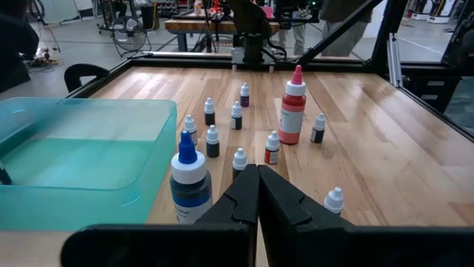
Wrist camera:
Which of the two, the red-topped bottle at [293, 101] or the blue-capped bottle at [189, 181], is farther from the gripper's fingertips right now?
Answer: red-topped bottle
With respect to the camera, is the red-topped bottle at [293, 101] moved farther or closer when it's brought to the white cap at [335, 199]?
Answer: closer
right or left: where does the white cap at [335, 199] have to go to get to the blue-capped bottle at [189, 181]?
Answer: left
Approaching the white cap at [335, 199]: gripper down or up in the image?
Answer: down
